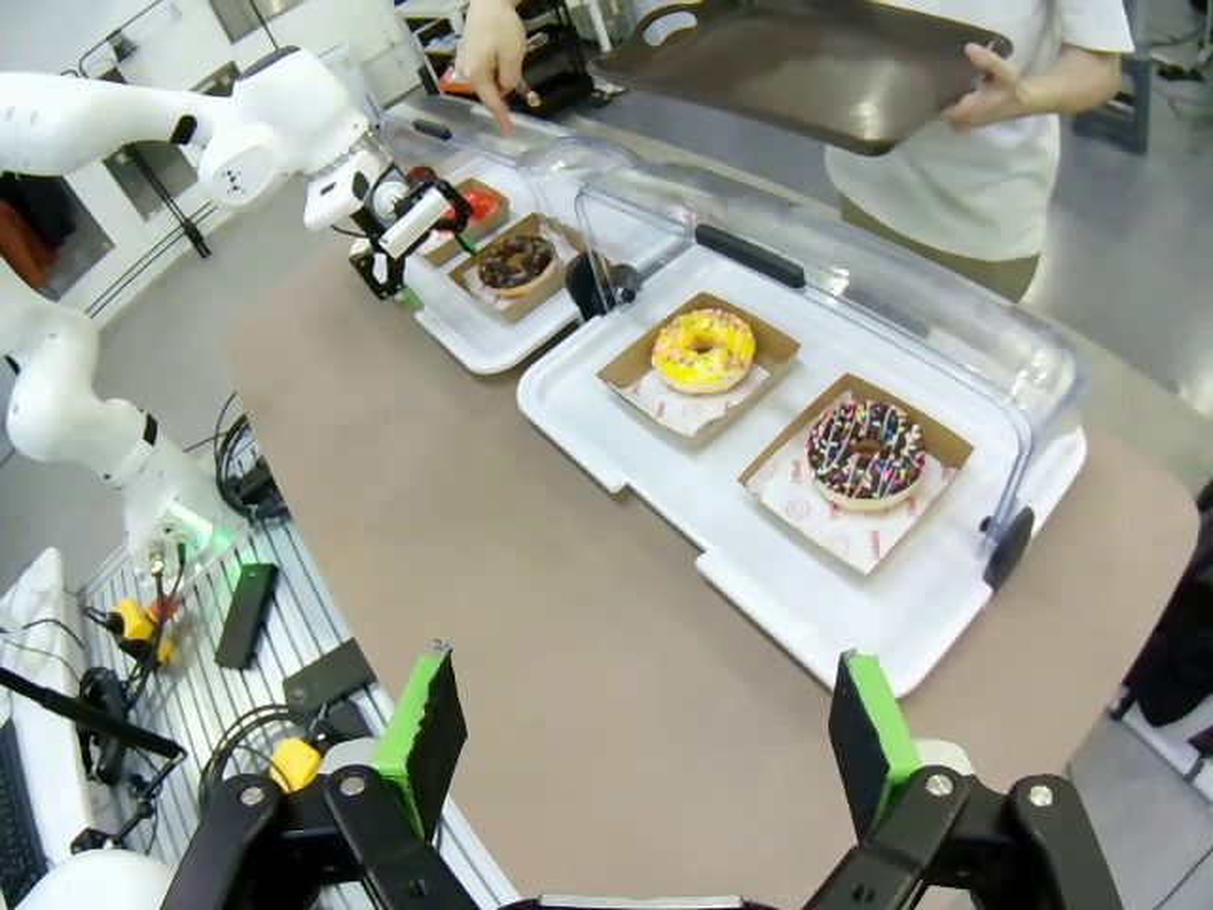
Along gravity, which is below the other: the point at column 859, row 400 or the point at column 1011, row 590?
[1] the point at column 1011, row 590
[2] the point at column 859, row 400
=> [1]
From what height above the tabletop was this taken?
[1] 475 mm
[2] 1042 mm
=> [1]
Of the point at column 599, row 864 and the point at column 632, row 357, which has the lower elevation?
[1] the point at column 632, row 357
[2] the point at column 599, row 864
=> [2]
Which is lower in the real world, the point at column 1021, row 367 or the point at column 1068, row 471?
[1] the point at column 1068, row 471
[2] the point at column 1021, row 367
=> [1]
